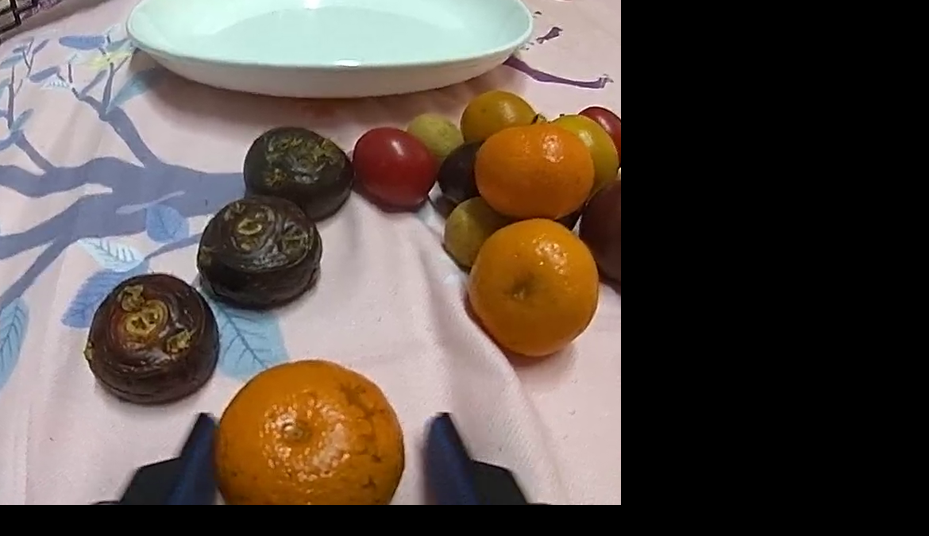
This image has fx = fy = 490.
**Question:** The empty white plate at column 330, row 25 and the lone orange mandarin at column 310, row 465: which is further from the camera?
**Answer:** The empty white plate.

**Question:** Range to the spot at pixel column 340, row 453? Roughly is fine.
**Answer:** 4 inches.

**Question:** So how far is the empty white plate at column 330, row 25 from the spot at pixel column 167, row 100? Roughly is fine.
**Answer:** 5 inches.

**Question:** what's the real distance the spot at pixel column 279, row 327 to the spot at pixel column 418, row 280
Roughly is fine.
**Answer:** 2 inches.

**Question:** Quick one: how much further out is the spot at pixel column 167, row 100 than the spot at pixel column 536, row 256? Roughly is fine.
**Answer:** 5 inches.

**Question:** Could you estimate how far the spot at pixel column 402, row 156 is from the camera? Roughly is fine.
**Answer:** 7 inches.

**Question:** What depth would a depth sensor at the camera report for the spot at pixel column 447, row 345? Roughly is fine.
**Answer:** 6 inches.

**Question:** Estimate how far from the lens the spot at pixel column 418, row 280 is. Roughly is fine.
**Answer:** 6 inches.

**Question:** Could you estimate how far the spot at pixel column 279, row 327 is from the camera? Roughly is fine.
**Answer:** 6 inches.

